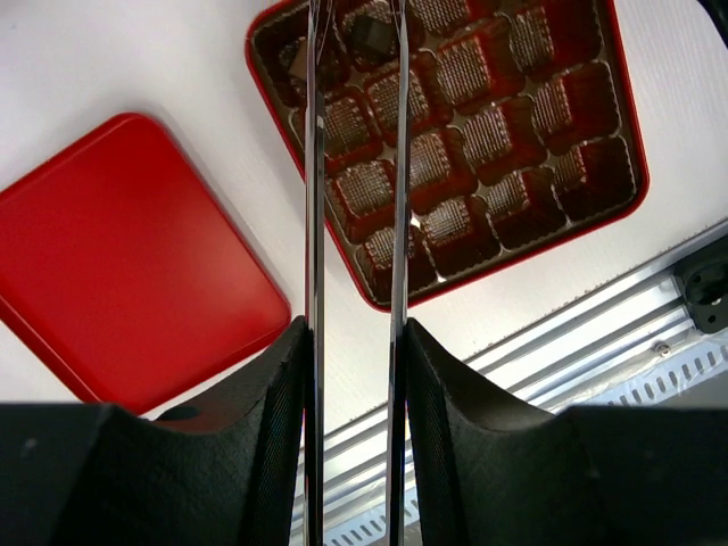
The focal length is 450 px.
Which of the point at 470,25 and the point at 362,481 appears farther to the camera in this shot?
the point at 362,481

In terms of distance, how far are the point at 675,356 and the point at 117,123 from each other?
455mm

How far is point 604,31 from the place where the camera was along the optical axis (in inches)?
9.13

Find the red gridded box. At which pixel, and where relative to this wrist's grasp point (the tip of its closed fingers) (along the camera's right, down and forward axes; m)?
(639,148), offset (0.159, -0.090, 0.100)

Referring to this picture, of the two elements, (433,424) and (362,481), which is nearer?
(433,424)

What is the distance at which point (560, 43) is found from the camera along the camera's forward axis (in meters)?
0.27

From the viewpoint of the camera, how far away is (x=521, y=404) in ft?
0.26

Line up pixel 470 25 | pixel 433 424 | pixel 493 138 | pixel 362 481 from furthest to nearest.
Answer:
pixel 362 481
pixel 493 138
pixel 470 25
pixel 433 424

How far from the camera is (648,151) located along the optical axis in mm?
307

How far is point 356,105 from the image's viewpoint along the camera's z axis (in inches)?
10.93

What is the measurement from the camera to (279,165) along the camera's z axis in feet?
0.99

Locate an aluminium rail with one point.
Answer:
[592,330]

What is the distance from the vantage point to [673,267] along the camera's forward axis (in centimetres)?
34.0

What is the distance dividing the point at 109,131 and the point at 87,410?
30.7 cm

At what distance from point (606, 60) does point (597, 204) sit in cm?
8.4

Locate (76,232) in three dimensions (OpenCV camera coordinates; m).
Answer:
(-0.202, -0.030, 0.309)

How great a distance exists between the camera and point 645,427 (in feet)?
0.11

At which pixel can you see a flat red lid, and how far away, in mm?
[125,262], 318 mm

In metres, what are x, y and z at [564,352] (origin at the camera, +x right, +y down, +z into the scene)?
(0.163, 0.062, 0.363)

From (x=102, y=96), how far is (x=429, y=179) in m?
0.22
